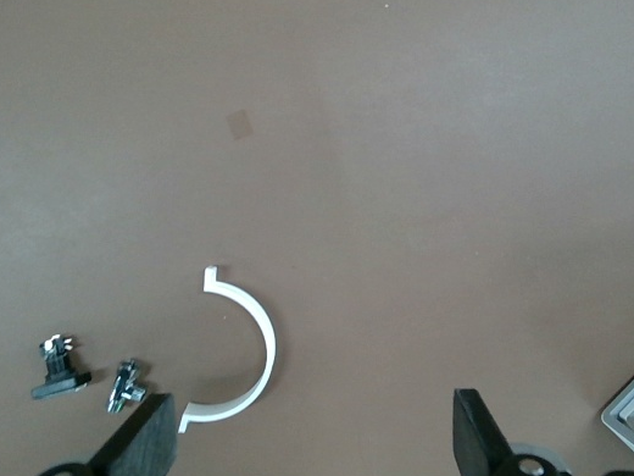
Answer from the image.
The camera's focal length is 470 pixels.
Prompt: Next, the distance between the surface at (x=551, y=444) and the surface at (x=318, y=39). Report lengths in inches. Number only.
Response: 22.2

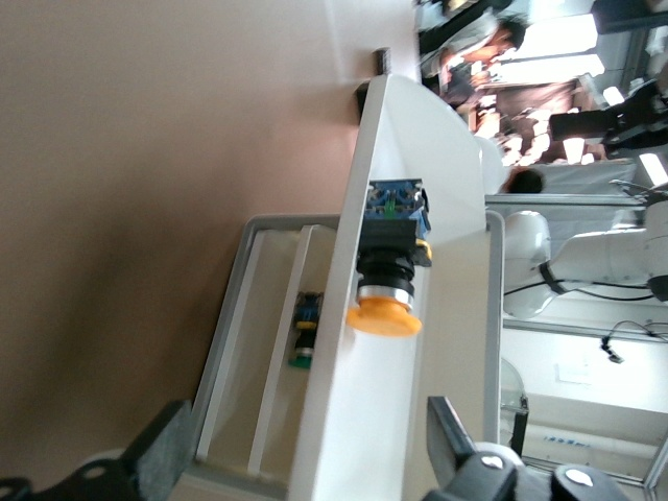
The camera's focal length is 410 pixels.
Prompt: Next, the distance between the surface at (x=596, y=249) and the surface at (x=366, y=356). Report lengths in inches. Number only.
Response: 27.4

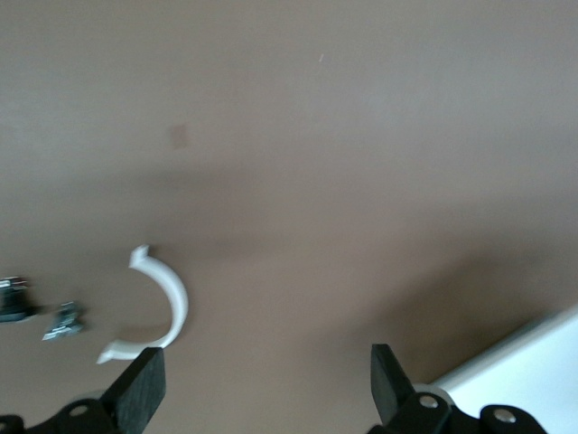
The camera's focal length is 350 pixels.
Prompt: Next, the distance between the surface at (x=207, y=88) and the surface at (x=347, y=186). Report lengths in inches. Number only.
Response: 9.1

